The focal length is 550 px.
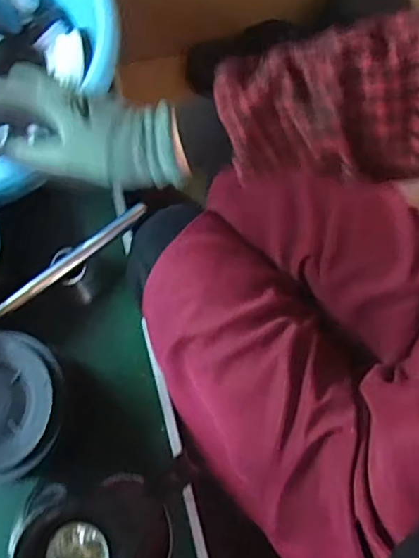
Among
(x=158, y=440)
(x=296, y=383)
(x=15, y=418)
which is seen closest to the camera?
(x=15, y=418)

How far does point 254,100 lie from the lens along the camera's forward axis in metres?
0.354

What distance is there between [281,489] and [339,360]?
0.154 m

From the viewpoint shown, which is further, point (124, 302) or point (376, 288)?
point (124, 302)

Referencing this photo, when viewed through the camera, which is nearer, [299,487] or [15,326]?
[299,487]

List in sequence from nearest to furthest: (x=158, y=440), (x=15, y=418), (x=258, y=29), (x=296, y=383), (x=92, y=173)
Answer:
(x=92, y=173) → (x=15, y=418) → (x=296, y=383) → (x=158, y=440) → (x=258, y=29)

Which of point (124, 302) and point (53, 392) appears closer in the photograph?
point (53, 392)

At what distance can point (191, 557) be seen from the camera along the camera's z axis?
0.532 m

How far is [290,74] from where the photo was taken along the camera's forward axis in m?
0.360

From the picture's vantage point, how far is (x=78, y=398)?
1.870 ft

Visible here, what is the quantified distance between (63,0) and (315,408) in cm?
52.0

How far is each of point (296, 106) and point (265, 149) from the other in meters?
0.036

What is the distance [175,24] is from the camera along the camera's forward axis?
43.52 inches

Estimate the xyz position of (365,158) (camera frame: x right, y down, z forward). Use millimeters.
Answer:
(105, -83, 382)

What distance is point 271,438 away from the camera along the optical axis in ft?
1.632

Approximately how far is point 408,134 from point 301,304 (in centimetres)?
22.5

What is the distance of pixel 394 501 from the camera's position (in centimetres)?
42.7

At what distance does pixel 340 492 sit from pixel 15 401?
0.901 feet

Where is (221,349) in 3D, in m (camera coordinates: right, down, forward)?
(0.010, 0.064, 0.515)

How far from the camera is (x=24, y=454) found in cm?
44.7

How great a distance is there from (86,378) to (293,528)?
0.796 ft

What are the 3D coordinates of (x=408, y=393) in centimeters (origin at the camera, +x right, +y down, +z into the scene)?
(16.0, 9.2, 47.4)

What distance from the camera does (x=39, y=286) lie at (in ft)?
1.734
